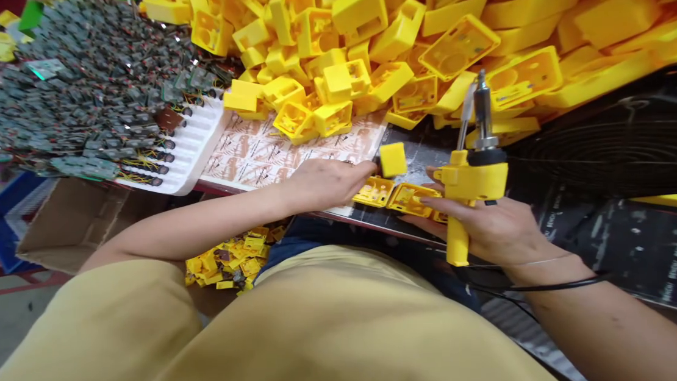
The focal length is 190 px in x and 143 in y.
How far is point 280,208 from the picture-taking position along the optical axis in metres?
0.200

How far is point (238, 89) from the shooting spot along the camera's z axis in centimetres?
24.1

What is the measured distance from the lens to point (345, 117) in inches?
10.66

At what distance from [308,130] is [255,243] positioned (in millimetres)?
355

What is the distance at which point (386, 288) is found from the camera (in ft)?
0.672

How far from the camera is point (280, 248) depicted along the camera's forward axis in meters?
0.397

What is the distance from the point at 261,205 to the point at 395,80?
0.229m

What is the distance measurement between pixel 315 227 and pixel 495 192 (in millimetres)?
308

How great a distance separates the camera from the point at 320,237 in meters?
0.399

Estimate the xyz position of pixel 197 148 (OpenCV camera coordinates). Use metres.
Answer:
(-0.212, -0.086, 0.256)

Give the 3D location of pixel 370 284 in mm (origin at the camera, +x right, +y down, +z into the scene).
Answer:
(30, 127, 206)

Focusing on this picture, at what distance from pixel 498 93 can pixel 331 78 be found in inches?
6.32

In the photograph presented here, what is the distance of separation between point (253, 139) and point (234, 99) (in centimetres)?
7.4

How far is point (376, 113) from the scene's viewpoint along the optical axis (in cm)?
30.7

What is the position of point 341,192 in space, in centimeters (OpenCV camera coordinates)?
(0.1, 0.3, 21.4)

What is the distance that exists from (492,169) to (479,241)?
91mm

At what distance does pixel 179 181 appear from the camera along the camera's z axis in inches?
9.43

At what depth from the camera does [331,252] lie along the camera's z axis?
0.345m
